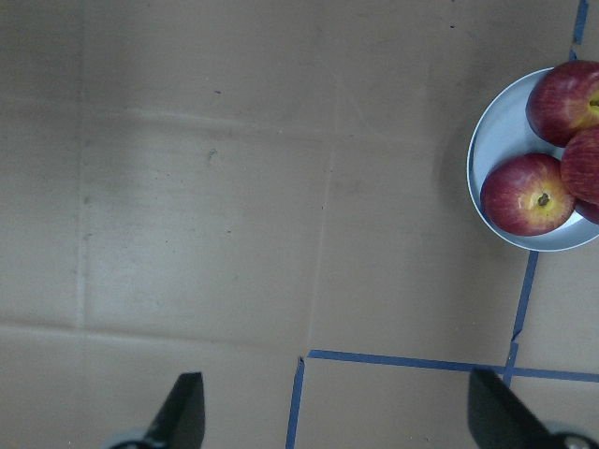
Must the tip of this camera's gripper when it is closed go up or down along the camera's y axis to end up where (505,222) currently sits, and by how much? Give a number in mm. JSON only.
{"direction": "up", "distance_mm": 59}

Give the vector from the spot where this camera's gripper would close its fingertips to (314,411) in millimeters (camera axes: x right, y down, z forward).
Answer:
(-1, 159, 339)

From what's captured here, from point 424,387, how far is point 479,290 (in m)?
0.130

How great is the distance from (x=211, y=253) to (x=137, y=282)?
0.285 ft

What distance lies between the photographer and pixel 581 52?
435 millimetres

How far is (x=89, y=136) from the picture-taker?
0.434 m

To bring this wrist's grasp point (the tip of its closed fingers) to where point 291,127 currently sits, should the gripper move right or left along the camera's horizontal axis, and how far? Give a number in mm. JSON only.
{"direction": "left", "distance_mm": 25}

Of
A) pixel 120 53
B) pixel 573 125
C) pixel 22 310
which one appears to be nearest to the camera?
pixel 573 125

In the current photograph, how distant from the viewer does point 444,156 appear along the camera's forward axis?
45.0 centimetres

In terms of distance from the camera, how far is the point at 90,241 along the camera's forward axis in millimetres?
454

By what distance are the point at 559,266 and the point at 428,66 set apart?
26.1 centimetres

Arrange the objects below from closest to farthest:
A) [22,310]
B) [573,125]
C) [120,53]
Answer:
1. [573,125]
2. [120,53]
3. [22,310]

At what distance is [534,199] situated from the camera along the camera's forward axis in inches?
15.40

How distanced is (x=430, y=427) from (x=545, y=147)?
1.118 ft

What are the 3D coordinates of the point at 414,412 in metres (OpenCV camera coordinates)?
(0.127, 0.222, 0.503)

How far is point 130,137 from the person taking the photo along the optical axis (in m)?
0.436

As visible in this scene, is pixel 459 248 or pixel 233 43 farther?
pixel 459 248

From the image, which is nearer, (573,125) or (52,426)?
(573,125)

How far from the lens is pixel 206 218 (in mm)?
454

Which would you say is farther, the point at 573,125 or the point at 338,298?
the point at 338,298

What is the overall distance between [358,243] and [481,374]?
328 mm

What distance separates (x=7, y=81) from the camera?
0.422m

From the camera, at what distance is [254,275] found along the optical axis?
0.467 m

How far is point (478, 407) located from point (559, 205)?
0.316m

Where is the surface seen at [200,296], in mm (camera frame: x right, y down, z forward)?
(-113, 81, 469)

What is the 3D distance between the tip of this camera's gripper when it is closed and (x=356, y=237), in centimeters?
31.0

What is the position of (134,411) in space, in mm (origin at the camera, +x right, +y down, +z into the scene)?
(-195, 216, 491)
